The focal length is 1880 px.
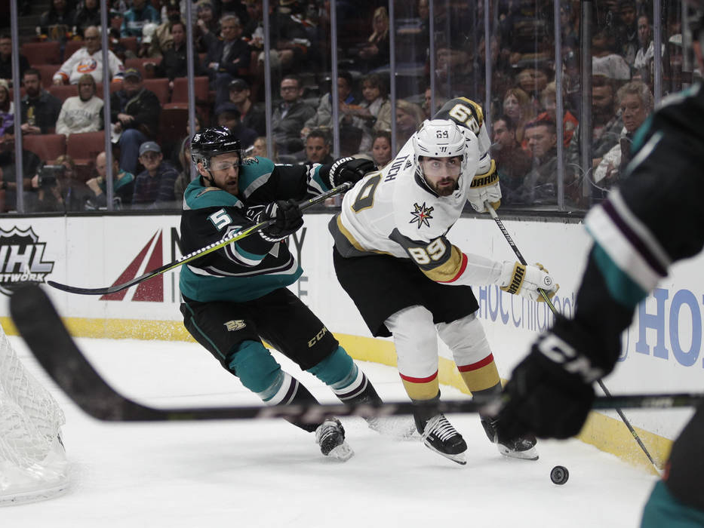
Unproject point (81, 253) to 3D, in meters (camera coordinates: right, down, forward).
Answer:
(-1.77, -0.07, 12.33)

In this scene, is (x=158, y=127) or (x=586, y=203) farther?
(x=158, y=127)

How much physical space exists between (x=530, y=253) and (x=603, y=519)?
8.45 feet

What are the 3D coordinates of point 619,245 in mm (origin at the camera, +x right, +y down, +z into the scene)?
(277, -19, 1953)

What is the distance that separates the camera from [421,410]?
2215 mm

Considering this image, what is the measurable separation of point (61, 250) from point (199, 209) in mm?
6231

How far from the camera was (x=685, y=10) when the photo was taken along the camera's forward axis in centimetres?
230

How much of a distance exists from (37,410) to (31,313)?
11.7 feet

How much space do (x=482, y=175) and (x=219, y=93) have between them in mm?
6254

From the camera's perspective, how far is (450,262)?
5.63 meters

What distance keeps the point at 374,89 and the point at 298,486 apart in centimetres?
609

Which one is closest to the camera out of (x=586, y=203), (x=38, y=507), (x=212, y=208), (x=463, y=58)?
(x=38, y=507)

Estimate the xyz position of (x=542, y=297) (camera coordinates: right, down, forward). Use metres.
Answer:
(0.63, 0.11, 6.20)

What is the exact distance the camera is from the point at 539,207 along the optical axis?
799 centimetres

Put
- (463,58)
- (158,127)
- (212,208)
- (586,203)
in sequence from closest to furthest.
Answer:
1. (212,208)
2. (586,203)
3. (463,58)
4. (158,127)

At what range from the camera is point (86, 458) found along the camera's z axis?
256 inches

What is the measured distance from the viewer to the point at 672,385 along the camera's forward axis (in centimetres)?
554

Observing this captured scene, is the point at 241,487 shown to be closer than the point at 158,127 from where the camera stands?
Yes

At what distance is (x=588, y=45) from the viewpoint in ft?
25.6

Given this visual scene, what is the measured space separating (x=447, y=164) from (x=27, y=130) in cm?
829

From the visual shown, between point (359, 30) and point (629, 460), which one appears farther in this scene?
point (359, 30)

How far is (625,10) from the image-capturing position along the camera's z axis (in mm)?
7234

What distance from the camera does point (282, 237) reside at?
6.43 m
